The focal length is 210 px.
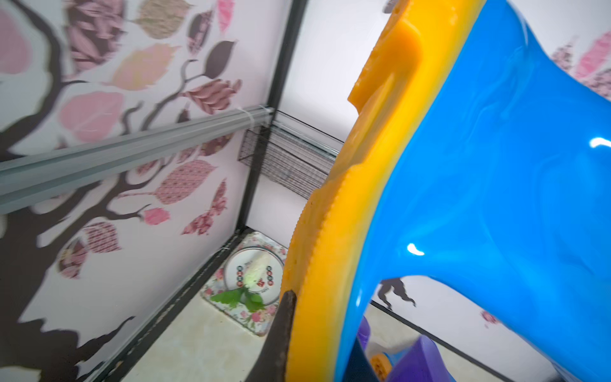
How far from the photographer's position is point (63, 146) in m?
0.233

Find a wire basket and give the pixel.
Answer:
(291, 162)

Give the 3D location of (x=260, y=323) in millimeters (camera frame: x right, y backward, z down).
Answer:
(-128, -582, 356)

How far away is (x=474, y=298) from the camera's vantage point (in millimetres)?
118

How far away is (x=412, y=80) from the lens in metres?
0.070

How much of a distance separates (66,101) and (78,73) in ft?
0.099

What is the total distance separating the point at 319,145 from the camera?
64.9 centimetres

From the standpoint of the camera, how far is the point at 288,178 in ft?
2.422

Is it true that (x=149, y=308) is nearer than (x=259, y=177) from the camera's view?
Yes

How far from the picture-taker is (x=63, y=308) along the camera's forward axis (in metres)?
0.309

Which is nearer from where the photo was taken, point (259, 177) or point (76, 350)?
point (76, 350)

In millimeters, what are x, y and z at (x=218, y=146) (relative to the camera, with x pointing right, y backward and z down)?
(-202, -487, -82)

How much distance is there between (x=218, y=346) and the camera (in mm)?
514

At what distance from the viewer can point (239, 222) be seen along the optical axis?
2.528ft

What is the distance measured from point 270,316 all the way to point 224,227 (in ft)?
0.936

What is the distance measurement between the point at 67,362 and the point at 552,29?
3.524 ft

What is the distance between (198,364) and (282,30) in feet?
2.490

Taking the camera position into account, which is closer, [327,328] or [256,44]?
[327,328]
